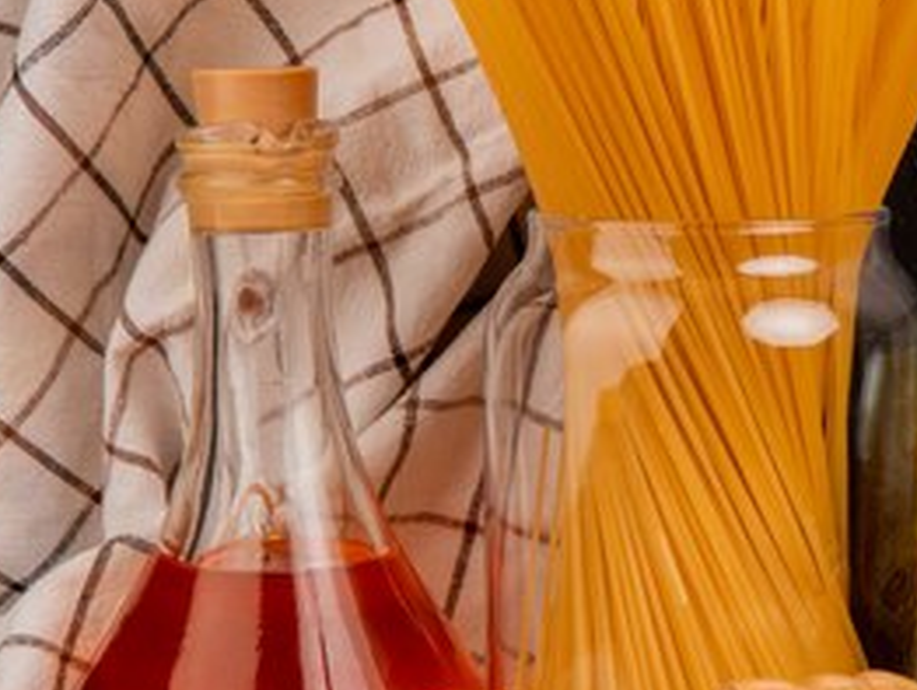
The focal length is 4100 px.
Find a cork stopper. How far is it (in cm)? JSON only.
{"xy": [257, 152], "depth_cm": 93.1}
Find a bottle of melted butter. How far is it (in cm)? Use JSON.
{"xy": [264, 523], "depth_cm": 94.5}
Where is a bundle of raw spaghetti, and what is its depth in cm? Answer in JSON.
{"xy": [694, 113], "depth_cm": 91.3}
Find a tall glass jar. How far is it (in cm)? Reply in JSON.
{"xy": [698, 488], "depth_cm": 92.5}
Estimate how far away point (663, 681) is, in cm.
92.8
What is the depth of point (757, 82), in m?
0.917
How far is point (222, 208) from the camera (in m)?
0.934
